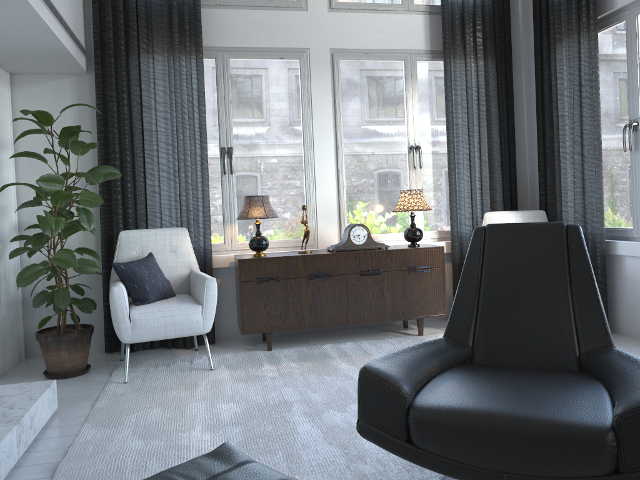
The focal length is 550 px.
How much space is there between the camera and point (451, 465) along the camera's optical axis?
146 centimetres

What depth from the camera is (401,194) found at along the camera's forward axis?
12.6ft

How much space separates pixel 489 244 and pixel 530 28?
120 inches

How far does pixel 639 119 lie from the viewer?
3406mm

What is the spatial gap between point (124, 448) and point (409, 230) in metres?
2.31

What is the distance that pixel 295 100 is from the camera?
13.4ft

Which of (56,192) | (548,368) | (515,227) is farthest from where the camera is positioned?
(56,192)

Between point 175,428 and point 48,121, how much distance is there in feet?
6.08

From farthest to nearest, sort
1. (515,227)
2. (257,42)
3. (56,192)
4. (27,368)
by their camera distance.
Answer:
(257,42) > (27,368) > (56,192) > (515,227)

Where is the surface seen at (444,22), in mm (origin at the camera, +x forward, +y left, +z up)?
(4144, -928, 1464)

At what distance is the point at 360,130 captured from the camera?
4183 mm

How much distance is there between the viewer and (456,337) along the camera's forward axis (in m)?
1.97

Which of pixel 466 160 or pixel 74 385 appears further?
pixel 466 160

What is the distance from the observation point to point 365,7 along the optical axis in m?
4.15

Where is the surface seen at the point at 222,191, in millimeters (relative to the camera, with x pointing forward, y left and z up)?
(3950, 698, 187)

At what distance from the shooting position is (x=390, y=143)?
13.9 ft

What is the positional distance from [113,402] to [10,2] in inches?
75.3

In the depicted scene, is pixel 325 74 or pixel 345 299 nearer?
pixel 345 299

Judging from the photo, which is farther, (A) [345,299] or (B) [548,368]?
(A) [345,299]

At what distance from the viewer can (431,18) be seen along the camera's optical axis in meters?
4.27

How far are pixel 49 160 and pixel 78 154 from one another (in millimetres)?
810

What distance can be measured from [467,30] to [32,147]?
3207mm

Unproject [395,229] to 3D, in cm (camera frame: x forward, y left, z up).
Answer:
(424, -58, -9)
